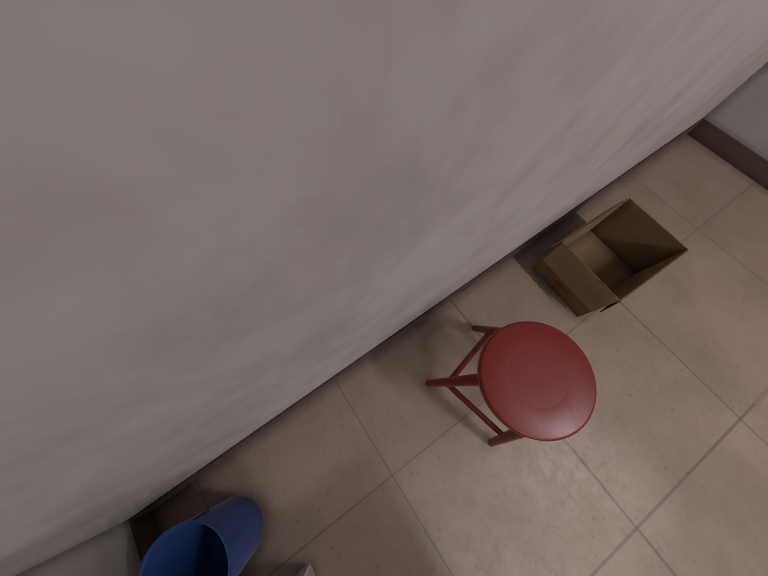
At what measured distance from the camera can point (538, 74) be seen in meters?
0.28

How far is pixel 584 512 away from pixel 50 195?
1.46m

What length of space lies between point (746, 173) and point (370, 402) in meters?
2.21

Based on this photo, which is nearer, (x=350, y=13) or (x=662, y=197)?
(x=350, y=13)

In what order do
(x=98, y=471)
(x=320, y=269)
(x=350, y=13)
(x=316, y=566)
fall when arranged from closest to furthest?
(x=350, y=13) → (x=320, y=269) → (x=98, y=471) → (x=316, y=566)

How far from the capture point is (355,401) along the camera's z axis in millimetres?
1117

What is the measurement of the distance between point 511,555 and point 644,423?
2.279ft

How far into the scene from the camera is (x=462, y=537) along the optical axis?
0.96m

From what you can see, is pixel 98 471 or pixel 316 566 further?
pixel 316 566

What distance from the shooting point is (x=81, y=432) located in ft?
1.04

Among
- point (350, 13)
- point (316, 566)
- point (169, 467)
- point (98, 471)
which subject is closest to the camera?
point (350, 13)

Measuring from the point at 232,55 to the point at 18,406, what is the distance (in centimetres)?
31.8

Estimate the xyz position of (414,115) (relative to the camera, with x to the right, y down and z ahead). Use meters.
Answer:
(0.025, -0.140, 0.228)

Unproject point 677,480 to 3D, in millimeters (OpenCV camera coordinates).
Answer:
(1054, 691, 1011)

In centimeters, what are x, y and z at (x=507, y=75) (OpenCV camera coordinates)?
(11.3, -19.4, 25.8)

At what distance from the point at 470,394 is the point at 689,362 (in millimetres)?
910

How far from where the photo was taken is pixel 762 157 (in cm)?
138.3

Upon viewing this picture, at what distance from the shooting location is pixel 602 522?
973 mm

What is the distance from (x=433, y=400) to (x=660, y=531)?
33.71 inches

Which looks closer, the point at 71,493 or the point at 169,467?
the point at 71,493

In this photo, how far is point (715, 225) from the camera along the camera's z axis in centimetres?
136.0

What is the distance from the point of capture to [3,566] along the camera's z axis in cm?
53.9

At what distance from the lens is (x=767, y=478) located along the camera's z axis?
1008 mm
